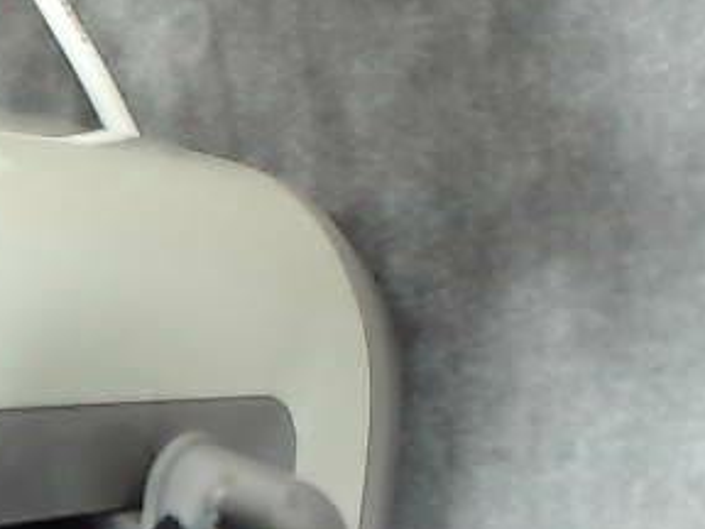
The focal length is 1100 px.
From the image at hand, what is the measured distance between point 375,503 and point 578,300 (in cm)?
5.2

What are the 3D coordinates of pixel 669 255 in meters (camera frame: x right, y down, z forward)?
(0.049, -0.001, 0.179)

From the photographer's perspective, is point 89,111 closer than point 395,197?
No

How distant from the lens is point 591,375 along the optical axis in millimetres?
186

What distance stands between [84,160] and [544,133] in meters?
0.08

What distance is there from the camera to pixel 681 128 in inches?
7.04

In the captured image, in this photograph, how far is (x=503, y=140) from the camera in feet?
0.65

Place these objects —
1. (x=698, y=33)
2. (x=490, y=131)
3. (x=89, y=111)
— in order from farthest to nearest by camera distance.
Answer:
(x=89, y=111) > (x=490, y=131) > (x=698, y=33)

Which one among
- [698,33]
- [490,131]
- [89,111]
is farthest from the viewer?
[89,111]

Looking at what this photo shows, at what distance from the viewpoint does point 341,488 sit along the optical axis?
0.19 metres

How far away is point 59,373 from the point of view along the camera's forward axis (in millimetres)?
139

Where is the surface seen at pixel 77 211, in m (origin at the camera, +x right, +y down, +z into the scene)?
(-0.038, -0.007, 0.149)

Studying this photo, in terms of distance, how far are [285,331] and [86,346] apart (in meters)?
0.04

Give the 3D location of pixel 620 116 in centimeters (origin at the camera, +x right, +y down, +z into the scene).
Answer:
(4.2, -2.3, 18.4)

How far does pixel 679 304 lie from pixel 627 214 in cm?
1.6

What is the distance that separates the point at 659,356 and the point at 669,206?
2.3cm

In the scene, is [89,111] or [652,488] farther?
[89,111]

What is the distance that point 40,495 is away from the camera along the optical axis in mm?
137

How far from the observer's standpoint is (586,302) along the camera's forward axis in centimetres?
18.7

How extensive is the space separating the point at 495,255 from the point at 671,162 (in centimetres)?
3.3

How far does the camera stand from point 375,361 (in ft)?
0.66

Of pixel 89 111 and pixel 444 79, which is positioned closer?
pixel 444 79

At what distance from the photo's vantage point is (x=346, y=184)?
8.51 inches
